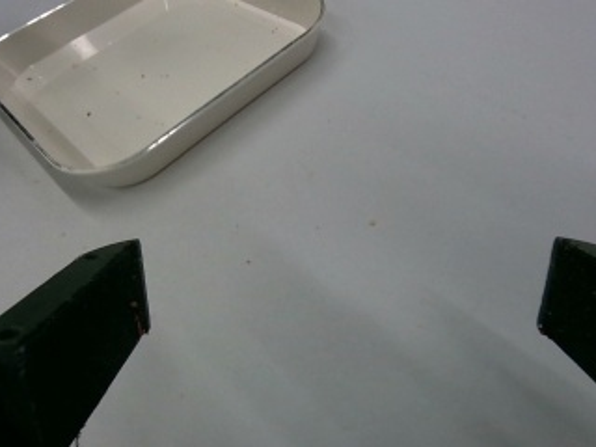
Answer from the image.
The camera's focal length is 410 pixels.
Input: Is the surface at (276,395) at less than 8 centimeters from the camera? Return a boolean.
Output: False
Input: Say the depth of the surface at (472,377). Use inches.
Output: The surface at (472,377) sits about 4.5 inches away.
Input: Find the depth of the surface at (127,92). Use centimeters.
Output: Estimated at 20.8 centimeters.
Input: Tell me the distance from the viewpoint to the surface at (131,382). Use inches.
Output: Its depth is about 5.0 inches.
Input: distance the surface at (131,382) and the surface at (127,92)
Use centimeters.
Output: I'd say 14.7 centimeters.
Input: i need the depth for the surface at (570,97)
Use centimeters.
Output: 16.6 centimeters, roughly.
